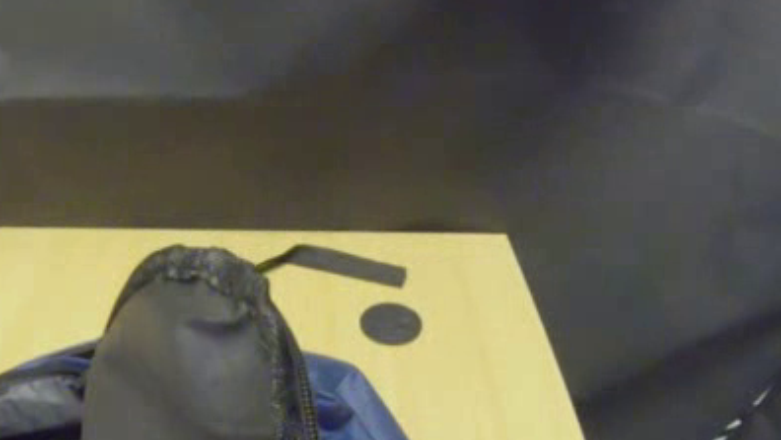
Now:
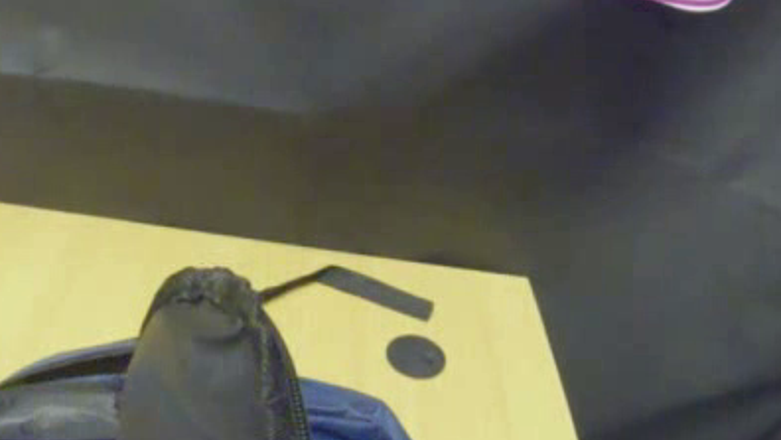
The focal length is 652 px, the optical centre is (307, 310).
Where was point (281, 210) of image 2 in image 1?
[241, 196]
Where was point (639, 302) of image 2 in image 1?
[623, 246]
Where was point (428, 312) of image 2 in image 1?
[402, 279]
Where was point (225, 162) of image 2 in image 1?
[181, 157]
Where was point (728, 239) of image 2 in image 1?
[702, 169]
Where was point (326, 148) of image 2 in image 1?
[274, 129]
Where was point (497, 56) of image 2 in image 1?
[422, 13]
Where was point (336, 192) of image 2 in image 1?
[293, 171]
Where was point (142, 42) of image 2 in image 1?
[80, 52]
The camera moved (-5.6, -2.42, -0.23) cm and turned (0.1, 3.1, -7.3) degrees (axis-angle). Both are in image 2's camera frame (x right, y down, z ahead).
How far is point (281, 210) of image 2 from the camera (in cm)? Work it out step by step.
Same point in image 1: (241, 196)
Lens distortion: too large to triangulate
Depth ≈ 66.0 cm
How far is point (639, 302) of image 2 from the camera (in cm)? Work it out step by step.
Same point in image 1: (623, 246)
Lens distortion: too large to triangulate
Depth ≈ 63.1 cm
